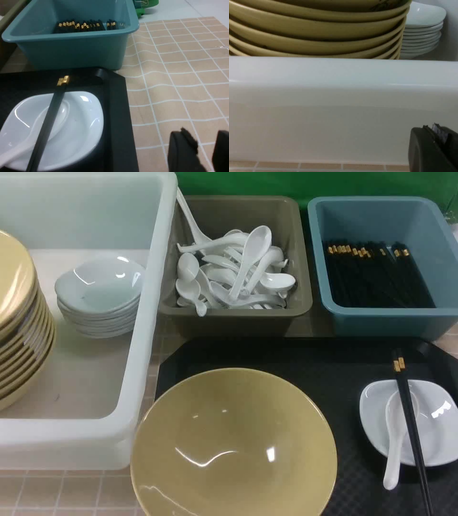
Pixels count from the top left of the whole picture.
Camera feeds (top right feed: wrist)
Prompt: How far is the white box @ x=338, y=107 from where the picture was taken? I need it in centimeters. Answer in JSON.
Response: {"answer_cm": 13.9}

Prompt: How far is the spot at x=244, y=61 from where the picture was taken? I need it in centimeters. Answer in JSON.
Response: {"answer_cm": 13.7}

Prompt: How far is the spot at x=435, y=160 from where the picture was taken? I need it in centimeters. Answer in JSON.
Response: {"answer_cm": 8.5}

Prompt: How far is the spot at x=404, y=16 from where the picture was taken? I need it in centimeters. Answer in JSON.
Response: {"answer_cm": 20.9}

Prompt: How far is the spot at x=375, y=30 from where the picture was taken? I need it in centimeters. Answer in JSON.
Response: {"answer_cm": 18.6}

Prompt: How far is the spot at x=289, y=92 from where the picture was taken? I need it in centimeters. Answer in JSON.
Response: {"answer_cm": 12.5}

